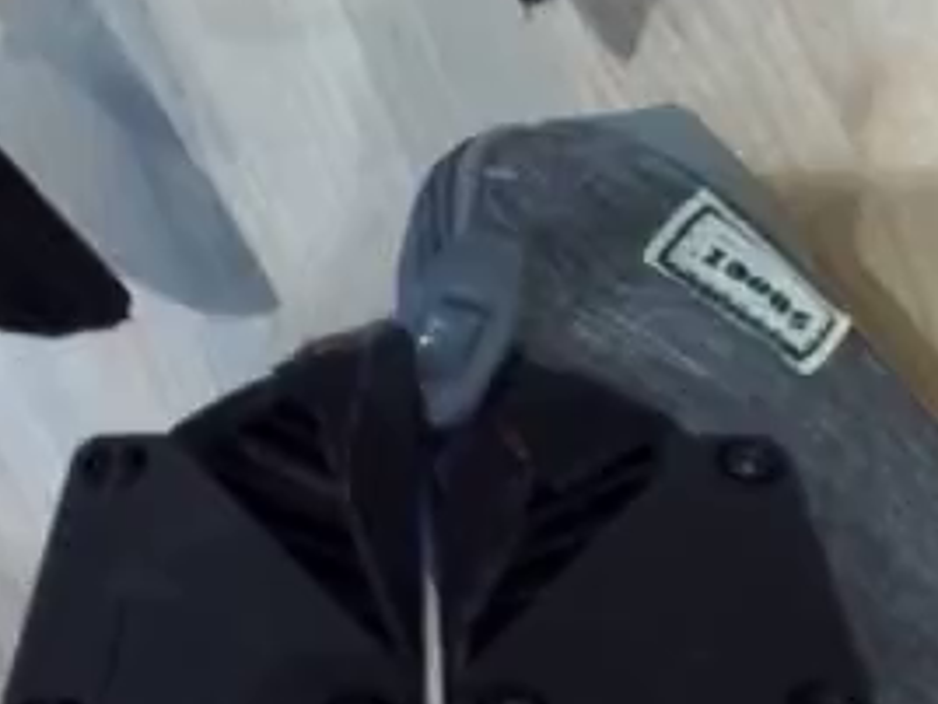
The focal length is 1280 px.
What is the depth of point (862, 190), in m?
0.269
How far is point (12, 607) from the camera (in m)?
0.336
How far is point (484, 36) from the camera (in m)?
0.290
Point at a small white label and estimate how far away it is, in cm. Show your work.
Location: (747, 288)
Edge pixels: (669, 219), (837, 345)
Apparent size = sqrt((837 - 669)^2 + (345 - 219)^2) = 210 px
Physical size: about 3.5 cm
Depth = focal length * physical size / apparent size = 1280 * 3.5 / 210 = 21.3 cm
